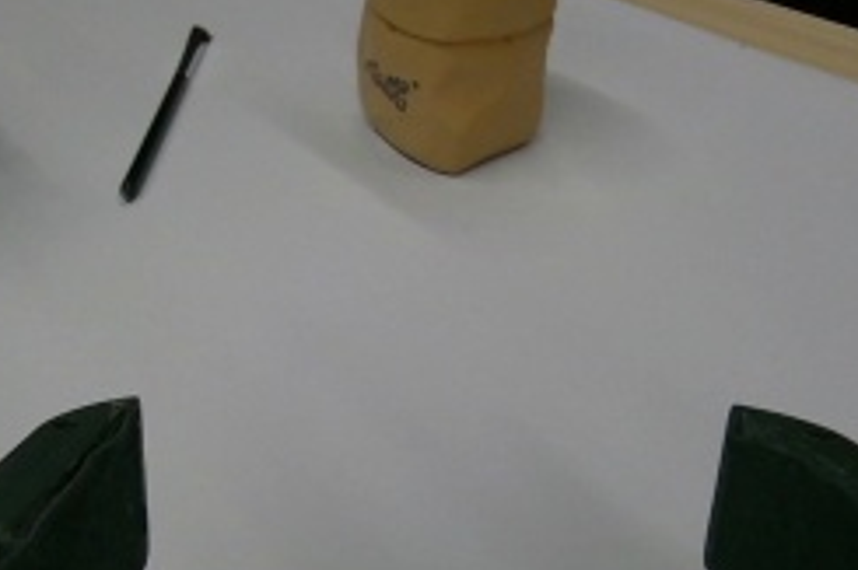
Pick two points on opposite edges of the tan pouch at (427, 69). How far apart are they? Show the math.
True size: about 7.5 cm
Endpoints: (362, 69), (544, 69)
Size in the image = 544 - 362 = 182 px
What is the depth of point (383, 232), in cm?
30.3
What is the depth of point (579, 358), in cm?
25.3
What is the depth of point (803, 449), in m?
0.084
